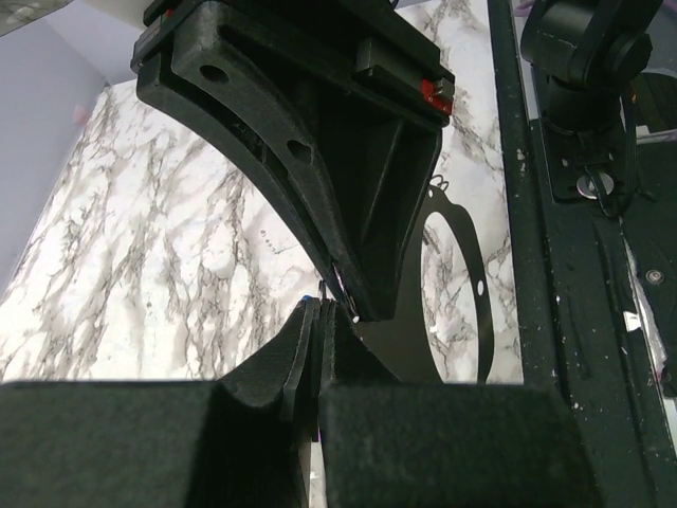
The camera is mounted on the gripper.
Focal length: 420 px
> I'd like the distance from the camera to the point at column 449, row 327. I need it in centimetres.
37.5 centimetres
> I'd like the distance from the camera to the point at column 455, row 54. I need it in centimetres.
52.7 centimetres
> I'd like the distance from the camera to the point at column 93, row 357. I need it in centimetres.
49.7 centimetres
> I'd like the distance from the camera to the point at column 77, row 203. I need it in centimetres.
65.4 centimetres
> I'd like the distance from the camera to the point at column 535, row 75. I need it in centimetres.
46.3 centimetres
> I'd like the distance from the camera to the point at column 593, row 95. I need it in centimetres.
35.8 centimetres
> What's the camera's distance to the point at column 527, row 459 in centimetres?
3.0 centimetres
